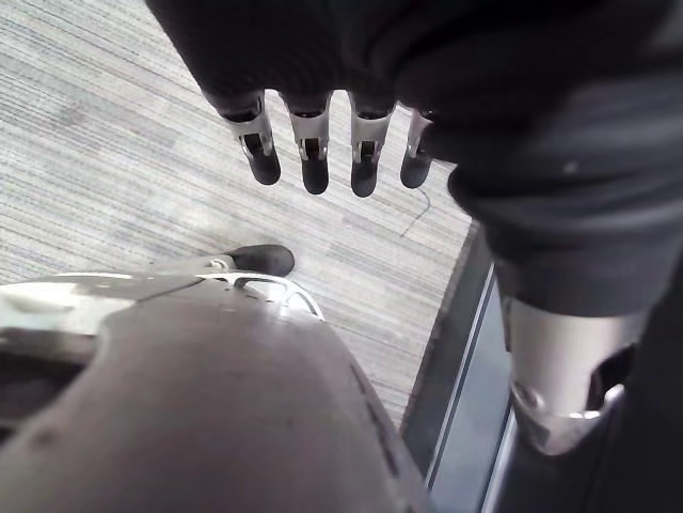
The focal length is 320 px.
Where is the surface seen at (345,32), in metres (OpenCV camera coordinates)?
(-0.001, -0.044, 0.063)

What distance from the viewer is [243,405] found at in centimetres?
9.1

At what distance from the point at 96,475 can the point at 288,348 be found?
0.085 m

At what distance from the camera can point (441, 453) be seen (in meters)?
0.496

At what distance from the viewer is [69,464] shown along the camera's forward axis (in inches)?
2.49

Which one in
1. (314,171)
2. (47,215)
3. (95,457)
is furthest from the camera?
(47,215)

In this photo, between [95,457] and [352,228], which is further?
[352,228]

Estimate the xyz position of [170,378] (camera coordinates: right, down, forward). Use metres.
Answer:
(-0.053, 0.033, 0.095)

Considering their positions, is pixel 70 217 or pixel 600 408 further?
pixel 70 217

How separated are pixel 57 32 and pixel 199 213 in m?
0.345

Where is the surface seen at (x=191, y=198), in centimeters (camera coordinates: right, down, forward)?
(-26.5, -11.0, 53.9)

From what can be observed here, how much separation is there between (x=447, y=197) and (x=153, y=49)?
567mm

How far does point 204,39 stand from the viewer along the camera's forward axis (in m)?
0.075

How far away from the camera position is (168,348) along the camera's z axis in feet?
0.366

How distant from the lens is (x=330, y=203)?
594mm

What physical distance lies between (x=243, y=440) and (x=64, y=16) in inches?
28.96

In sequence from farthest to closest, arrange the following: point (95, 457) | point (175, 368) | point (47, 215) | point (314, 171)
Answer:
point (47, 215), point (314, 171), point (175, 368), point (95, 457)

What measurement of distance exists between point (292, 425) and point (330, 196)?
1.749ft

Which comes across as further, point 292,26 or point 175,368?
point 175,368

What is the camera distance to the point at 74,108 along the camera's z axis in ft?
1.642

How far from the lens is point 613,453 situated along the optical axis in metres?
0.560

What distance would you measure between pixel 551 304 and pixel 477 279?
0.523 metres

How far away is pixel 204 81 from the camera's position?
3.67 inches
